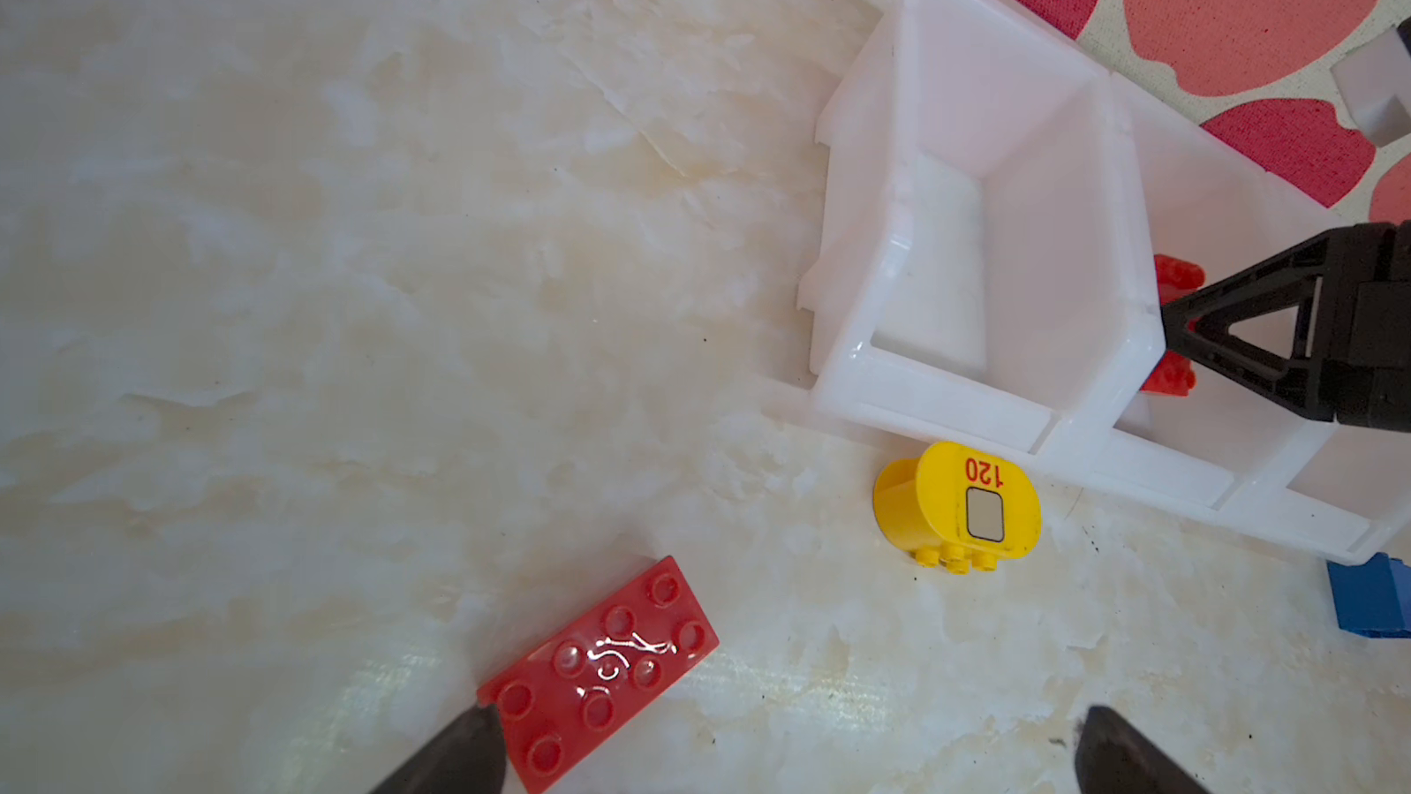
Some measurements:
Input: Who's farther from the camera here, the rounded yellow lego seen at (956, 504) or the blue cube brick seen at (1380, 596)? Tell me briefly.
Output: The blue cube brick is further.
Input: How long is the rounded yellow lego seen at (956, 504) physically? No need to be exact. Tell me briefly.
Output: Estimated 70 millimetres.
